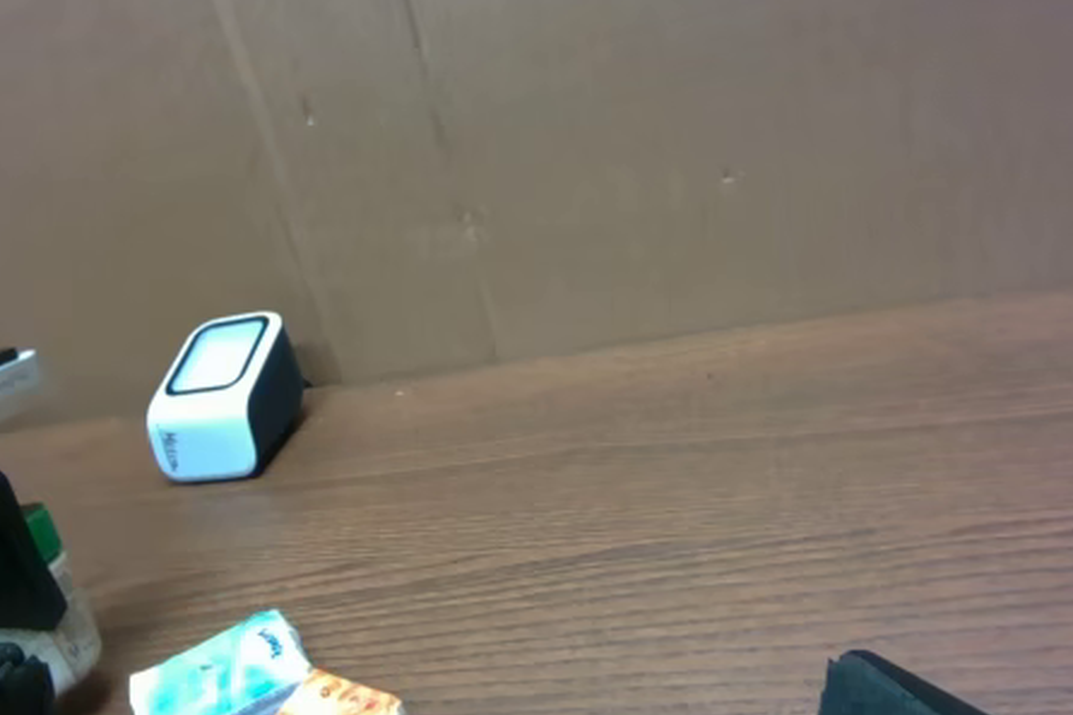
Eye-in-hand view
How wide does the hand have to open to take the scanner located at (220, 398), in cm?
Approx. 11.9 cm.

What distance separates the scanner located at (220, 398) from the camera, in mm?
Approx. 570 mm.

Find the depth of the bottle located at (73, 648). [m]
Approx. 0.361 m.

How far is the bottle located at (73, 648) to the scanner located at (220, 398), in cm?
Approx. 24.0 cm.

